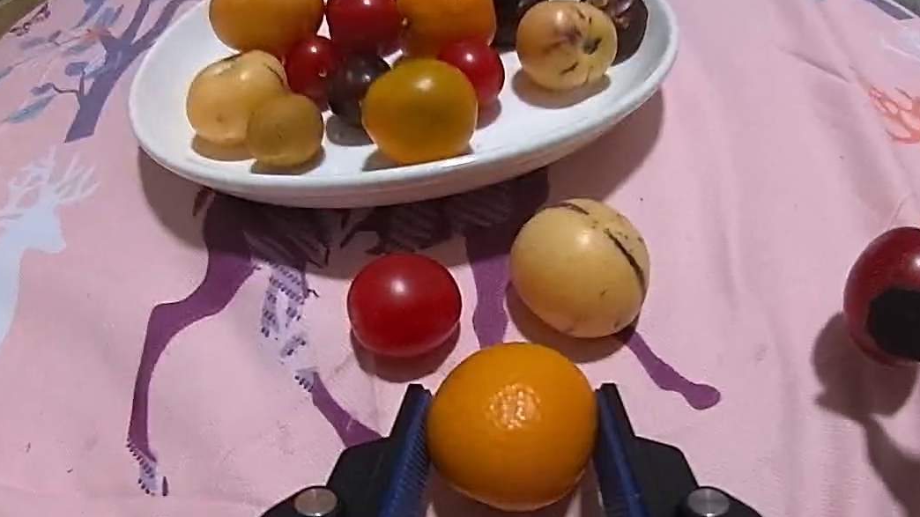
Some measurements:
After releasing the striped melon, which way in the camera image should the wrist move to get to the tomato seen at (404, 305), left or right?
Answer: Left.
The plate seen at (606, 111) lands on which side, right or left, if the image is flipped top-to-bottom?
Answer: Right.
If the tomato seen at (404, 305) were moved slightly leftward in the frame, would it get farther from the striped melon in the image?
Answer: Yes.
